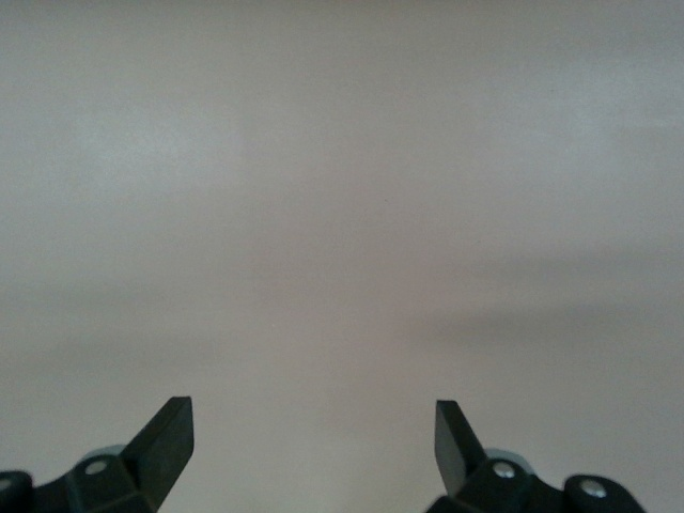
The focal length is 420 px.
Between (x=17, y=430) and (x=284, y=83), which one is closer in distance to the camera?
(x=284, y=83)

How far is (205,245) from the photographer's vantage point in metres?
0.532

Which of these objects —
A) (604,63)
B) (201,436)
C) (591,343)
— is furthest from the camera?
(201,436)

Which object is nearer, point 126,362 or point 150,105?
point 150,105

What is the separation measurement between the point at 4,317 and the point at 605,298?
0.798 metres

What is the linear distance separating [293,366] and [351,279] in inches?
5.62

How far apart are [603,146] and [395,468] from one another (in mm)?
500

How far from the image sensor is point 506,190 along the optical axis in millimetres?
508

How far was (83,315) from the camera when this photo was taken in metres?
0.553

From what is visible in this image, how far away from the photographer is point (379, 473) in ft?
1.905

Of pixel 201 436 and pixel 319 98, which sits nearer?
pixel 319 98

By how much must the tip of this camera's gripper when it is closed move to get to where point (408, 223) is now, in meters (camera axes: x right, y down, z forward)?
(0.091, -0.103, 0.355)

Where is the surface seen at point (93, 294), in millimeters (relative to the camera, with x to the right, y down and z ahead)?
(-335, 48, 548)

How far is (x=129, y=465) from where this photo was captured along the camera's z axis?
0.370ft

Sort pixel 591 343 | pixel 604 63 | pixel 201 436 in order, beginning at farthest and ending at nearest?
1. pixel 201 436
2. pixel 591 343
3. pixel 604 63

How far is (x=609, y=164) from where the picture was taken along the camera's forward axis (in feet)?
1.635

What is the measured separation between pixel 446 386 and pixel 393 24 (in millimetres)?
458

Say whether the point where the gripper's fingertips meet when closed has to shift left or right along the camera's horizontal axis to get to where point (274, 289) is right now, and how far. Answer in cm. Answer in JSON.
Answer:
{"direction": "left", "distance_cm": 8.1}

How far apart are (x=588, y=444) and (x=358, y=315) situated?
36.3cm

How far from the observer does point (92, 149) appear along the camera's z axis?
51.4 centimetres

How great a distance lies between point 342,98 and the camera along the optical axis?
1.624ft

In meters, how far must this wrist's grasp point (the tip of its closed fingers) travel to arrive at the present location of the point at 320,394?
0.420

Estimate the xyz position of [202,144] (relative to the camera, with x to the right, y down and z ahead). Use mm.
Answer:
(-176, -140, 510)

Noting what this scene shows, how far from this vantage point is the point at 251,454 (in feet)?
1.911

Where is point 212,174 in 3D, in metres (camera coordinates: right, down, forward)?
(-0.166, -0.104, 0.516)

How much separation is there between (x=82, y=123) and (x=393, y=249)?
0.419m

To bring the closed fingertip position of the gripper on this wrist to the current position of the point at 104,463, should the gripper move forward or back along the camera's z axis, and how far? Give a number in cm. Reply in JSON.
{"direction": "back", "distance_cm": 5.5}
